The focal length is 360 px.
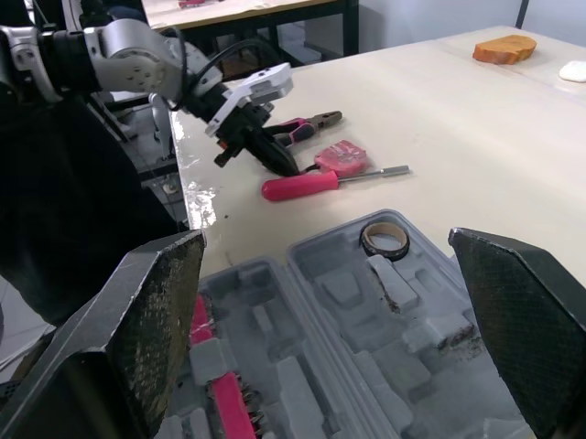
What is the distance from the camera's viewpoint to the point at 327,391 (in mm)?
225

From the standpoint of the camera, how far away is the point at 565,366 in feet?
0.195

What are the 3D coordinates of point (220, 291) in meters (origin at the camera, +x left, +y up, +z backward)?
(0.061, -0.059, -0.297)

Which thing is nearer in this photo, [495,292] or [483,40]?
[495,292]

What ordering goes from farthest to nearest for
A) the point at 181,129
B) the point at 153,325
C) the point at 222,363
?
the point at 181,129 → the point at 222,363 → the point at 153,325

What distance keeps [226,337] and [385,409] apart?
0.386 ft

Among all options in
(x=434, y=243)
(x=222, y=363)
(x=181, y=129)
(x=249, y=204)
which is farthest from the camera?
(x=181, y=129)

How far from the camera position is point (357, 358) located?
240 millimetres

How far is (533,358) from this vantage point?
6.7 cm

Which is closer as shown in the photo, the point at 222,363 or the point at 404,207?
the point at 222,363

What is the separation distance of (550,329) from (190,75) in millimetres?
400

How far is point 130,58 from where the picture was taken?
35.2cm

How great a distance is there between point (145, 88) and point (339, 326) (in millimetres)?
316

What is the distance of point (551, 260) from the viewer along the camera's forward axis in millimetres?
70

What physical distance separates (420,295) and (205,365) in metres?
0.168

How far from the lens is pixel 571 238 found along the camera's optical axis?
32.5cm

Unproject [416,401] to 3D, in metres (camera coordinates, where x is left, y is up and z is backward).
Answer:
(-0.075, -0.112, -0.218)

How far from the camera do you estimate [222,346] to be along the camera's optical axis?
9.96 inches

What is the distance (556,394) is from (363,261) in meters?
0.253

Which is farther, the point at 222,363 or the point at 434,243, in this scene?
the point at 434,243

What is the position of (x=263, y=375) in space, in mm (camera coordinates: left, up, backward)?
(21, -105, -242)

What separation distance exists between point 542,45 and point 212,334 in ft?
2.954

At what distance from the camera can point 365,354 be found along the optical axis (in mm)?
240
